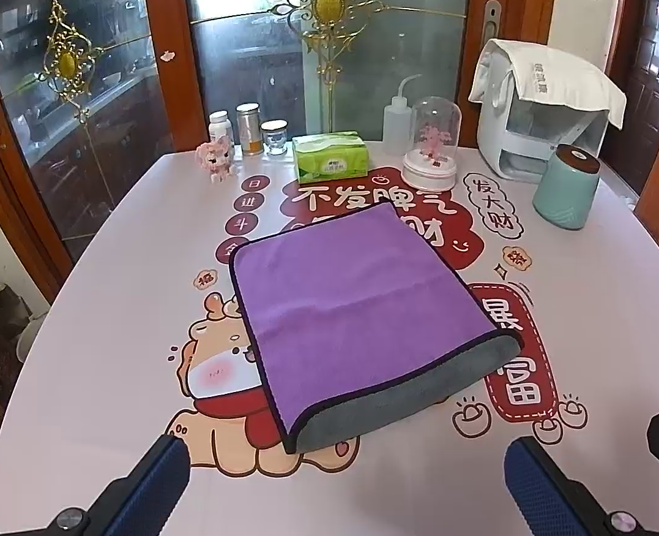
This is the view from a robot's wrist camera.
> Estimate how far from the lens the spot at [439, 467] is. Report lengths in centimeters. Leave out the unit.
31.8
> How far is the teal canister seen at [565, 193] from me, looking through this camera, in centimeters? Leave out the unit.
56.9
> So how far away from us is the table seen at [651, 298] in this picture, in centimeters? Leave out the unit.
47.9
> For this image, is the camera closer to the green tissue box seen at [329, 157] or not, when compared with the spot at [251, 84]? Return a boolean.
true
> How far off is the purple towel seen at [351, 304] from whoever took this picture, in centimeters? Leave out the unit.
47.1
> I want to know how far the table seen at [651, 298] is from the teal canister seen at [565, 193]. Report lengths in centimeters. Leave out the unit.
24.2
